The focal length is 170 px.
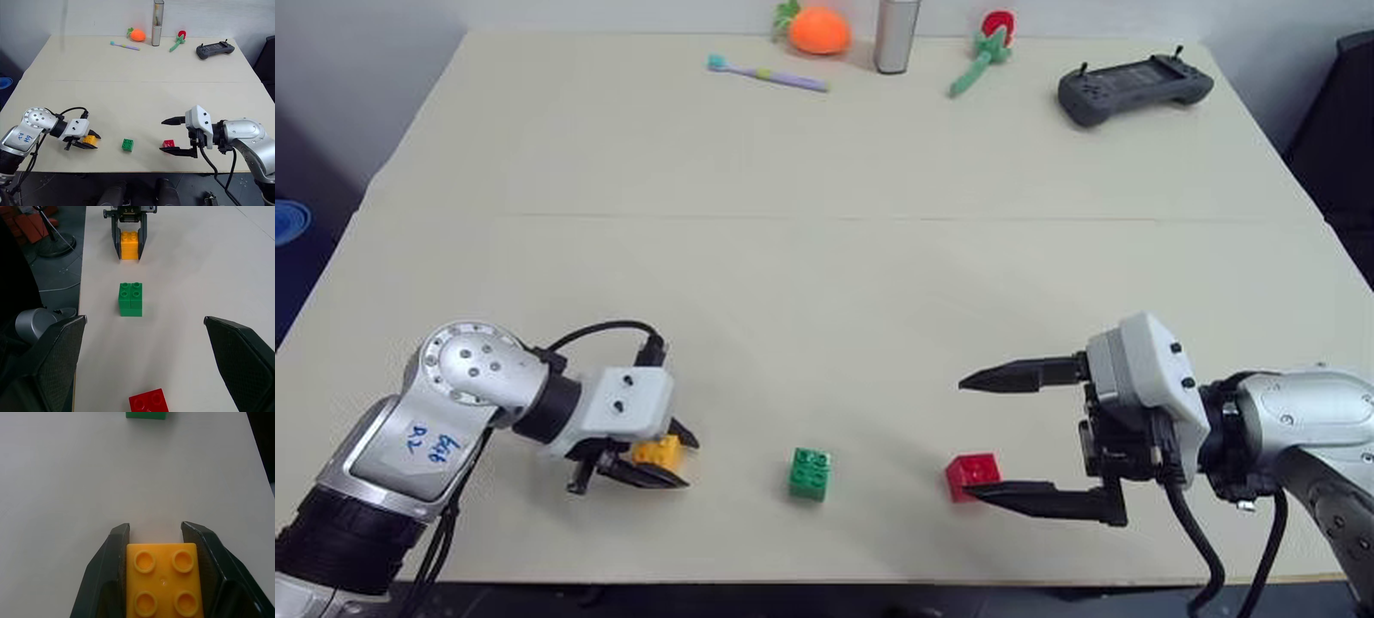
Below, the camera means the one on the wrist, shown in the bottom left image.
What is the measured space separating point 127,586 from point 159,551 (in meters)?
0.020

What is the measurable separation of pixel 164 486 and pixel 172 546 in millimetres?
59

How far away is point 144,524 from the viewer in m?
0.112

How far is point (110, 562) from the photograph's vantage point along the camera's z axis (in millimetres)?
63

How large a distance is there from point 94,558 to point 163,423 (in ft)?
0.438

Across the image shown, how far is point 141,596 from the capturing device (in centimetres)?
6.7

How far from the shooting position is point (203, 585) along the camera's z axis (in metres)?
0.069

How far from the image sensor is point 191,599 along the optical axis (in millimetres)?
67

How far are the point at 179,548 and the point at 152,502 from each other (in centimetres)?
4.9

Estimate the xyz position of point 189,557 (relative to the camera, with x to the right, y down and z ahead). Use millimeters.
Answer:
(22, 18, 73)

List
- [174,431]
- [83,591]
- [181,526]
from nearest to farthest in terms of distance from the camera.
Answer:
[83,591]
[181,526]
[174,431]

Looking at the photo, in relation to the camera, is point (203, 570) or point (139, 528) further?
point (139, 528)

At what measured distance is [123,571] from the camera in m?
0.066

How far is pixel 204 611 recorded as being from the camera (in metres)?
0.067

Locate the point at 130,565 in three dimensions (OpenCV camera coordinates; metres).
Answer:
(-0.003, 0.021, 0.073)

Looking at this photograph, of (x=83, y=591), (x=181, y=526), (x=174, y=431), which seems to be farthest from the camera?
(x=174, y=431)

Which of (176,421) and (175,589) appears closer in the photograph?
(175,589)

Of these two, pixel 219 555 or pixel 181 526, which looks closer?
pixel 219 555

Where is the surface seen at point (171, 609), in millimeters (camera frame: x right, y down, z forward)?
(13, 37, 66)

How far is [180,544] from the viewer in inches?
2.98

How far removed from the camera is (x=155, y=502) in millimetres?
118

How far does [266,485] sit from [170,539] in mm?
88

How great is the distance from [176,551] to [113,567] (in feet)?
0.094
